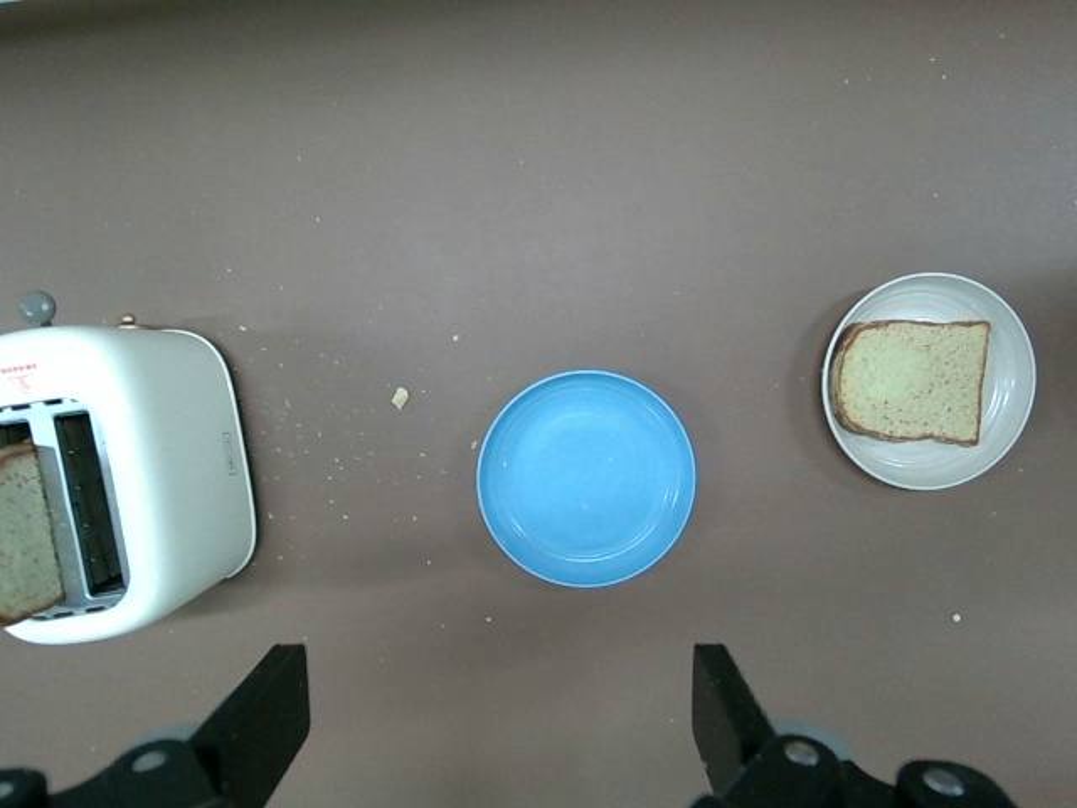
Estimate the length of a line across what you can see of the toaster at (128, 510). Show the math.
Actual span ≈ 22.4 cm
Edges: (122, 322), (133, 628)
Span in pixels = √((133 - 122)² + (628 - 322)²) = 306 px
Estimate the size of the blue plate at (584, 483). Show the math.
Actual span ≈ 19.9 cm
Edges: (477, 478), (694, 478)
Span in pixels = 694 - 477 = 217 px
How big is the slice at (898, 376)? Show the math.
Actual span ≈ 14.0 cm
Edges: (831, 372), (981, 383)
Span in pixels = √((981 - 831)² + (383 - 372)²) = 150 px
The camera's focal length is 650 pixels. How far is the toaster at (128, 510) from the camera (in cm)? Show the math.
Distance from the camera = focal length · actual span / span in pixels = 650 · 22.4 / 306 = 47.6 cm
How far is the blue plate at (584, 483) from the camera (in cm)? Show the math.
Distance from the camera = focal length · actual span / span in pixels = 650 · 19.9 / 217 = 59.6 cm
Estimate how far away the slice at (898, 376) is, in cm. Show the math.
Distance from the camera = focal length · actual span / span in pixels = 650 · 14.0 / 150 = 60.7 cm
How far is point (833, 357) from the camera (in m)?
0.601
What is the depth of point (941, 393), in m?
0.595
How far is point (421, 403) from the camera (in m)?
0.608
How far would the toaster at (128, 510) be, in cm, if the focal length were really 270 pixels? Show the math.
Distance from the camera = focal length · actual span / span in pixels = 270 · 22.4 / 306 = 19.8 cm
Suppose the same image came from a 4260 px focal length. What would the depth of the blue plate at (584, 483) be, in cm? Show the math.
Distance from the camera = focal length · actual span / span in pixels = 4260 · 19.9 / 217 = 390.7 cm
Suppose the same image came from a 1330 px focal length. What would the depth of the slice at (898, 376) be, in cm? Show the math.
Distance from the camera = focal length · actual span / span in pixels = 1330 · 14.0 / 150 = 124.1 cm
